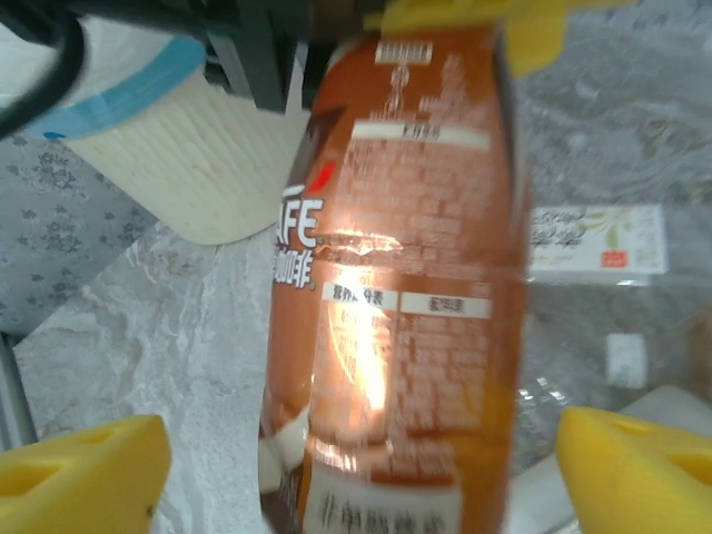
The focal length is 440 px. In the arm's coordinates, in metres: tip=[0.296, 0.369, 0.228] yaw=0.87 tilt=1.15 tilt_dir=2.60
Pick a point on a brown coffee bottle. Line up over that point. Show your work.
Brown coffee bottle: at (399, 289)
Going straight down, the gripper lands at: (362, 431)
Offset right in the image ~ 0.016 m
Offset up in the image ~ 0.018 m
Image right, in the arm's axes = (cos(yaw), sin(yaw)) = (cos(0.87), sin(0.87)) = (0.645, 0.764)
Image up, in the arm's axes = (-sin(yaw), cos(yaw)) = (-0.764, 0.645)
Move = offset right * image right + offset up * image up = 0.016 * (0.645, 0.764) + 0.018 * (-0.764, 0.645) = (-0.003, 0.024) m
Goal = tip + move = (0.296, 0.369) + (-0.003, 0.024) = (0.293, 0.393) m
Length of the move = sqrt((-0.003)**2 + 0.024**2) = 0.024 m
Lined up before the move (within 0.02 m)? 0.024 >= 0.02, so no
